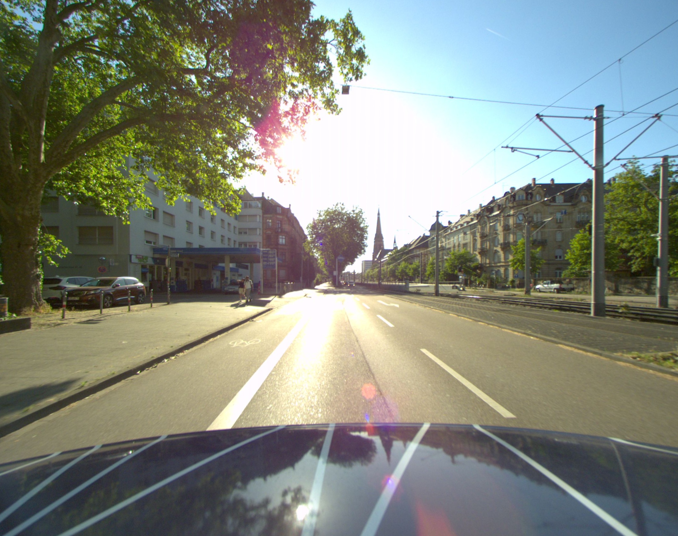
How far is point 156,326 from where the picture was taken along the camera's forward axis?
9.27 metres

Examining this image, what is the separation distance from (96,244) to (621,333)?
35.6 meters

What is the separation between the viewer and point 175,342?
723cm

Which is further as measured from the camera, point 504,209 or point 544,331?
point 504,209

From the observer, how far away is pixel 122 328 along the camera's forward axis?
8.75 metres

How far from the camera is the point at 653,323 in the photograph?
952cm

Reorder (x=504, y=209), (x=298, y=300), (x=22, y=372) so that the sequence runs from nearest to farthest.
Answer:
(x=22, y=372) < (x=298, y=300) < (x=504, y=209)

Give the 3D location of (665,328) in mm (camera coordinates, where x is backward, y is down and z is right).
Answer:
(-9197, 1969, 10522)

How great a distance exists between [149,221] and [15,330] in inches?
999

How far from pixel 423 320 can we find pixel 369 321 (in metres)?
2.05

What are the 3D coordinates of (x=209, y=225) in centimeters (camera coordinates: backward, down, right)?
(-4377, -664, -2032)

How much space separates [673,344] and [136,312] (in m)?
18.4

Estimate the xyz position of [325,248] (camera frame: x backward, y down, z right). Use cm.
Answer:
(-7814, -519, -385)

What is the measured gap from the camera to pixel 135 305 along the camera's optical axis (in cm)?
1663

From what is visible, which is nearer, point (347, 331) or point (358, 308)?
point (347, 331)

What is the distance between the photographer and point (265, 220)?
59234mm

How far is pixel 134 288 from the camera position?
15.9 m

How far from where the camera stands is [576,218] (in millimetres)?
55654

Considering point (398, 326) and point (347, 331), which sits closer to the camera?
point (347, 331)

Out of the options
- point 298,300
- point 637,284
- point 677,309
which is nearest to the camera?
point 677,309

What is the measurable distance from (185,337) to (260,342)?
2.20 metres

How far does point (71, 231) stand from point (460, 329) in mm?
34136

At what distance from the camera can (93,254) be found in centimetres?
2579
